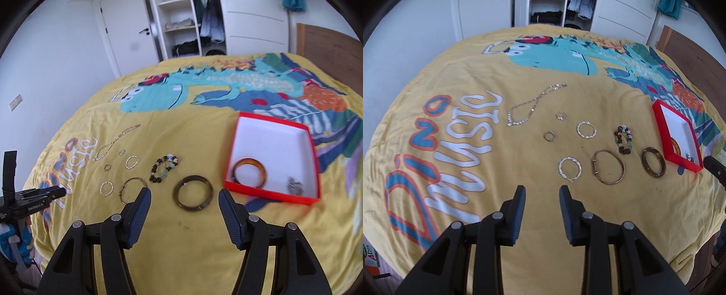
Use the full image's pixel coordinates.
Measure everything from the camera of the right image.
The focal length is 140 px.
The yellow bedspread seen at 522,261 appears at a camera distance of 14.5cm.
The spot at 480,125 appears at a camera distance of 25.1cm.
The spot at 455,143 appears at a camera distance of 22.3cm.
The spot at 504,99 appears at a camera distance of 29.4cm.
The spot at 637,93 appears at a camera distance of 35.8cm.
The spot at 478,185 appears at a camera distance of 19.3cm.
